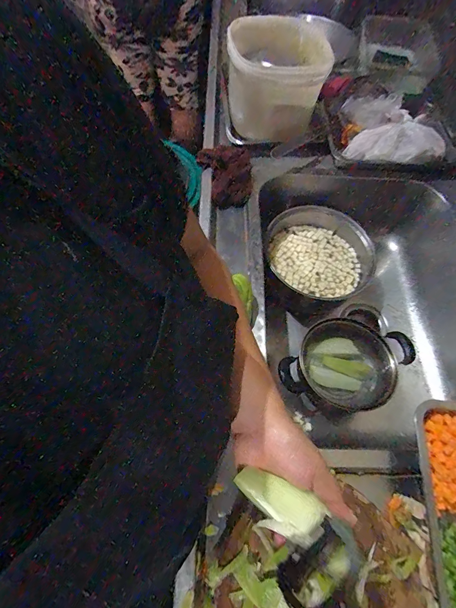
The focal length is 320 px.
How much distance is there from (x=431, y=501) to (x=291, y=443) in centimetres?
29.4

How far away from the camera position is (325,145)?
72.8 centimetres

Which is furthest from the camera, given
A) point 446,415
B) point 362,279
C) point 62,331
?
point 362,279

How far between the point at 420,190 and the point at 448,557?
0.680 m

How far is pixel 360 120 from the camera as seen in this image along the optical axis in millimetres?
743

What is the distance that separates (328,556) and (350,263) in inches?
24.66

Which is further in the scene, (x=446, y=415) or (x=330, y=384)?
(x=330, y=384)

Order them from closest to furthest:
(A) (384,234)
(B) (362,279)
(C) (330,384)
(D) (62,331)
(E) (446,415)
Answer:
(D) (62,331), (E) (446,415), (C) (330,384), (B) (362,279), (A) (384,234)

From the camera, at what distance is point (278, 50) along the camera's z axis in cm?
69.4

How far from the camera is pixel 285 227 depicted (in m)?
0.797

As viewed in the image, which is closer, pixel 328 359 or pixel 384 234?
pixel 328 359

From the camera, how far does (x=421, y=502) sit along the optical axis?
43.0cm

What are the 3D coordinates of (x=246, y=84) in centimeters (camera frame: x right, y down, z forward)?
(4.0, -48.3, 69.4)

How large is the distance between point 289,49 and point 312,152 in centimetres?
21.9

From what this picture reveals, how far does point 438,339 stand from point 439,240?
0.739ft

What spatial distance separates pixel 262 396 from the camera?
1.003ft

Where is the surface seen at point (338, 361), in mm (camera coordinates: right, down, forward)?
(237, 123, 679)

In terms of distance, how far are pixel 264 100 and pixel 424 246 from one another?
0.497 meters

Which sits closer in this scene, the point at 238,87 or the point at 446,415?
the point at 446,415

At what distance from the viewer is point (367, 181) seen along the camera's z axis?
2.429 feet

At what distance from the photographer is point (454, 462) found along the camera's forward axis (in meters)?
0.427

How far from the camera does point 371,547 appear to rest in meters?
0.377

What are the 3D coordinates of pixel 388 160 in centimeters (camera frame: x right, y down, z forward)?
(35.9, -32.1, 70.5)
